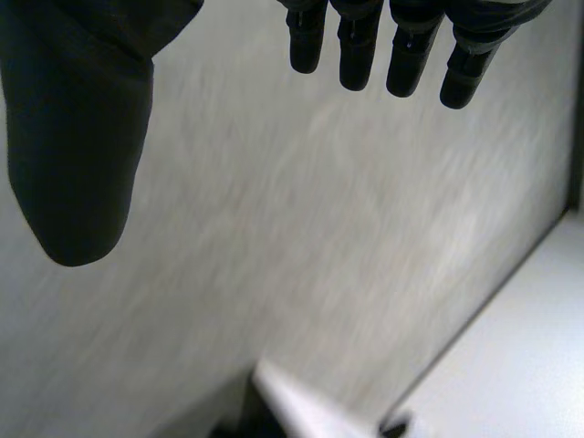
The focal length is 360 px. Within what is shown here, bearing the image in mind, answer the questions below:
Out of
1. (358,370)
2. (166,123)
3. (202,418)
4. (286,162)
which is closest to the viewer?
(166,123)

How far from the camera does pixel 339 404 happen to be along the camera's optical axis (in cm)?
149.1

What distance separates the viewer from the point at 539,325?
1712mm

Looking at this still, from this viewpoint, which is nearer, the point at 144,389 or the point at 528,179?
the point at 144,389

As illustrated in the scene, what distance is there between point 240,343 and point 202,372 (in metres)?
0.126

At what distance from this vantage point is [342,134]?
88.7 cm

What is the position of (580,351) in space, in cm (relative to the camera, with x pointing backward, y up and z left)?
(-159.0, -60.6, -130.3)

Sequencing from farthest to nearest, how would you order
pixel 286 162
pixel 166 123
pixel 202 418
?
pixel 202 418 → pixel 286 162 → pixel 166 123

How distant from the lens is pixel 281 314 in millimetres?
1046

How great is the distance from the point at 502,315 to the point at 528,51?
1.259 meters

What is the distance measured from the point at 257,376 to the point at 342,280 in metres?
0.387

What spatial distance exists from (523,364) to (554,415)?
21.4cm

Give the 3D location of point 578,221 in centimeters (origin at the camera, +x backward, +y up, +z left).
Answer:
(-190.9, -2.8, -155.2)

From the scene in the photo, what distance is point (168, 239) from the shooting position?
29.55 inches

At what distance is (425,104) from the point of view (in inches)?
39.54

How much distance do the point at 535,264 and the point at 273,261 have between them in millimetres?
1642

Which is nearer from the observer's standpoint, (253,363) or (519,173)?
(253,363)

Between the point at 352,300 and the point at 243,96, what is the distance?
78.6 centimetres

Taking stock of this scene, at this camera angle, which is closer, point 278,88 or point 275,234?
point 278,88

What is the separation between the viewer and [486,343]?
1.764 meters

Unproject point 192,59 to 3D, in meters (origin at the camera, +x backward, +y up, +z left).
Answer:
(-0.631, 0.276, 0.169)

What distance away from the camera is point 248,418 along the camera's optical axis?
1.175m

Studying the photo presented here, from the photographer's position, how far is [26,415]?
0.743m
